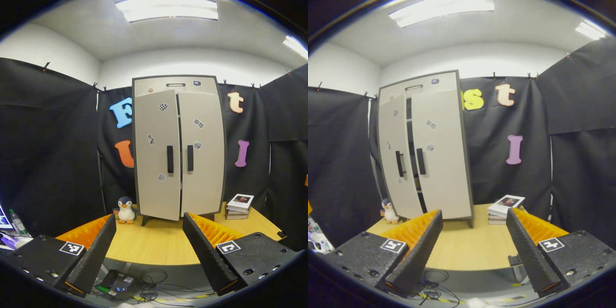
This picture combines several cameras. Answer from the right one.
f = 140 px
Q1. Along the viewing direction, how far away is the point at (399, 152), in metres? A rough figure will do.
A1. Maybe 0.68 m.

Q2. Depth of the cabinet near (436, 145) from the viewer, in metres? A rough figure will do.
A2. Roughly 0.69 m.

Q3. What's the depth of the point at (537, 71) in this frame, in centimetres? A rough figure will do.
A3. 111 cm or so.

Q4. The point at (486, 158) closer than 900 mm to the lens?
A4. no

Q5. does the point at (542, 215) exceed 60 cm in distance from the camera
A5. yes

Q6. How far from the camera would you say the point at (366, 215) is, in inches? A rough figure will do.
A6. Its depth is about 41 in.

